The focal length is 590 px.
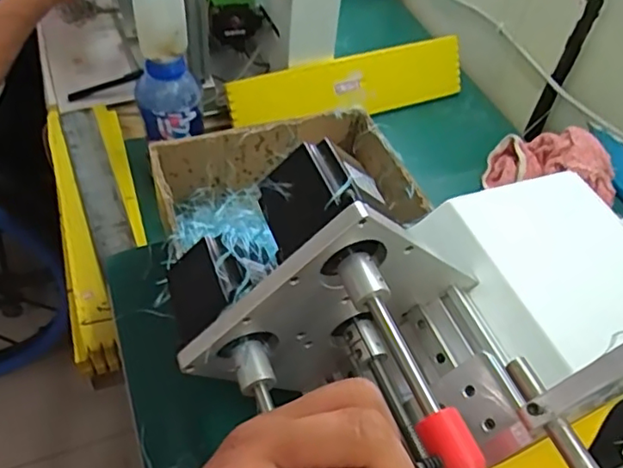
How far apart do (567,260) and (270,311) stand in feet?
0.801

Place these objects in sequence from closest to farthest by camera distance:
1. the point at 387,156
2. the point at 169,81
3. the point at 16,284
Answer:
the point at 387,156
the point at 169,81
the point at 16,284

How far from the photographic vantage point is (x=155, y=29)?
22.35 inches

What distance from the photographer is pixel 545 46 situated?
75.8 centimetres

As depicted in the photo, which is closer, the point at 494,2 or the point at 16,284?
the point at 494,2

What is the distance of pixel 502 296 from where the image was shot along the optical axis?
369 mm

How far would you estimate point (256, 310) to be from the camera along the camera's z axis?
1.015 ft

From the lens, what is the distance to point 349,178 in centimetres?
30.1

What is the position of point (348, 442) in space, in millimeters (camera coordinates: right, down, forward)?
(14, 78, 220)

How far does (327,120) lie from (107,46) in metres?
0.523

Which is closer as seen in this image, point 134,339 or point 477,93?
point 134,339

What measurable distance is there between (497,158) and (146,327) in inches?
15.83

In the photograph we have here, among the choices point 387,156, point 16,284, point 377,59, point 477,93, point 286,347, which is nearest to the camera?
point 286,347

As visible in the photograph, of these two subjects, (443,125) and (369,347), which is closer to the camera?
(369,347)

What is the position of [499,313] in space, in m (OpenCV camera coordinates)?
(0.119, 0.050, 0.370)

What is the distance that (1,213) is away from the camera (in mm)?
917

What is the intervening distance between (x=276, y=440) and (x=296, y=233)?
0.349 ft

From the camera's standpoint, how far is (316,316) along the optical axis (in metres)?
0.338

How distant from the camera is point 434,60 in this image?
32.72 inches

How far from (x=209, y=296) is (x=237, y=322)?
0.183 feet

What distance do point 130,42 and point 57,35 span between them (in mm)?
137

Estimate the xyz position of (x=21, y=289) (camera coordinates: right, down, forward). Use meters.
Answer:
(-0.593, 0.113, 1.195)

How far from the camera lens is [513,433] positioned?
26.6 centimetres
